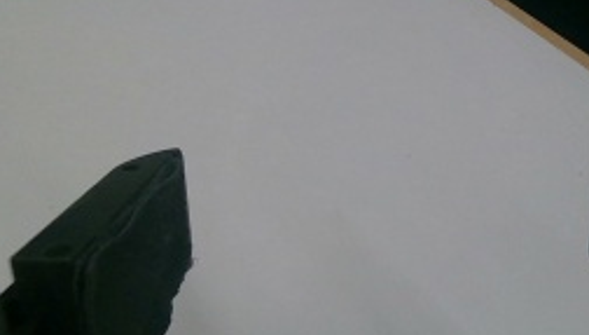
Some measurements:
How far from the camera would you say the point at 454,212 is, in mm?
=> Depth: 225 mm.
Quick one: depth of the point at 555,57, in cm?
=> The camera is 38.9 cm from the point at 555,57.
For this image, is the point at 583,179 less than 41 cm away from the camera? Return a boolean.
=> true
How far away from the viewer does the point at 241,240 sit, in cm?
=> 18.5 cm from the camera.
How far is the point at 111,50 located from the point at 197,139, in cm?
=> Close to 6.7 cm.
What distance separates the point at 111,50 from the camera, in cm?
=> I'd say 24.1 cm.
